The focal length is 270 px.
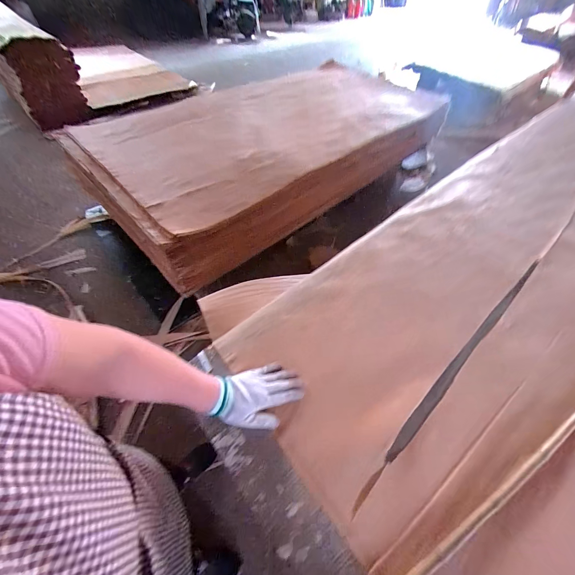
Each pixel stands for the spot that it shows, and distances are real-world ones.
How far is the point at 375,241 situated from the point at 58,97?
2.588m

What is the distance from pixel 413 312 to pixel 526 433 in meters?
0.306

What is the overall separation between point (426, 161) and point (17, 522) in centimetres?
287.5

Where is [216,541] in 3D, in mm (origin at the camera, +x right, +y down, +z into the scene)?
(-251, 903, 943)

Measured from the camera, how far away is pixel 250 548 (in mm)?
961

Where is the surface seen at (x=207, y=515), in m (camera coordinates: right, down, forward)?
(-0.293, 0.836, 0.972)

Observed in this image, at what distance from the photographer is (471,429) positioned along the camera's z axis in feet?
1.690

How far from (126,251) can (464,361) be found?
6.006 ft

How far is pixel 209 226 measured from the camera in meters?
1.114

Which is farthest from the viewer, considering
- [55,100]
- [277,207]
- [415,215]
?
[55,100]

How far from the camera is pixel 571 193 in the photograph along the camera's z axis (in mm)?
982

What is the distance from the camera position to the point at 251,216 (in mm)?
1196

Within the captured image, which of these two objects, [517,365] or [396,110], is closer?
[517,365]

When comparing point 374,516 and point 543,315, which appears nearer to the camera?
point 374,516

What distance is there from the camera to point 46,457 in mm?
207

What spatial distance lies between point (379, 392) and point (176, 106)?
5.177ft

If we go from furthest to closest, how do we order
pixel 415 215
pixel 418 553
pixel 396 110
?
1. pixel 396 110
2. pixel 415 215
3. pixel 418 553

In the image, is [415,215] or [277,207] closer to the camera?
[415,215]

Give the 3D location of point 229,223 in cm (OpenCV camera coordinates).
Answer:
(-25.1, -27.9, 115.0)

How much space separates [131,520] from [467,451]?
0.549 metres

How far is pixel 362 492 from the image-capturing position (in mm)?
441

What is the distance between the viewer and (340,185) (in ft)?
5.090

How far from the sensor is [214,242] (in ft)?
3.728
